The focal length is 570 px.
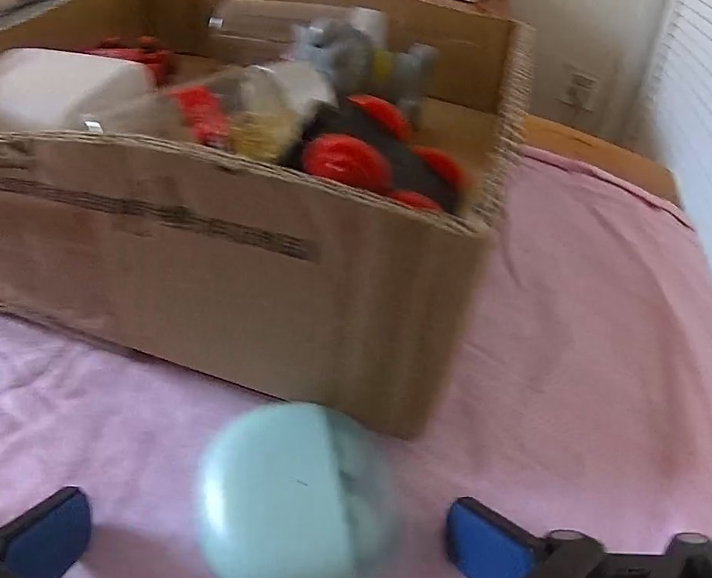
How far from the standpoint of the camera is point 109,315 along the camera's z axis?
16.5 centimetres

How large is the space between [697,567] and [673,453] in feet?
0.380

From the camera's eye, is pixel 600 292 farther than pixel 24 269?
Yes

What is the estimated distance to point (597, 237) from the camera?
271mm

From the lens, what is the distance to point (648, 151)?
101.8 centimetres

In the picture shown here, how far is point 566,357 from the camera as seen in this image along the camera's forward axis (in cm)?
20.7

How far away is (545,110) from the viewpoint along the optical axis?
122.3cm

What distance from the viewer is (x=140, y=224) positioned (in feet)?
0.449

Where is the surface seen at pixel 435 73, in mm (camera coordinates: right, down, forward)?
(51, -130, 331)

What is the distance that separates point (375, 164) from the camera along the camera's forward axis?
0.134 m

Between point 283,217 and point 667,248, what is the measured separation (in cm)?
23.7

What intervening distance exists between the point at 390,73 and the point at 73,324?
180mm

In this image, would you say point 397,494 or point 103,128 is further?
point 103,128

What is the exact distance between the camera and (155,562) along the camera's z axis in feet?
0.430

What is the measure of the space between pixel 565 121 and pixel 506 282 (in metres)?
1.145

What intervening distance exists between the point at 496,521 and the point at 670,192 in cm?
30.5

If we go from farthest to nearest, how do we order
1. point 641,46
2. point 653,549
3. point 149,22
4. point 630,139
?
point 630,139, point 641,46, point 149,22, point 653,549

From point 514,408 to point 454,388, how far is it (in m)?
0.022

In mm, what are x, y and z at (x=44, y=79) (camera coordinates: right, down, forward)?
(-129, -95, 212)

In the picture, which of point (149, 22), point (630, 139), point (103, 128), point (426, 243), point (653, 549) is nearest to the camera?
point (426, 243)

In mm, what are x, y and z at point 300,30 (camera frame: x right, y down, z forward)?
(-24, -131, 270)

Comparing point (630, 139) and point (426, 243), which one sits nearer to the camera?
point (426, 243)

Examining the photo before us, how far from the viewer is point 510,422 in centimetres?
18.1
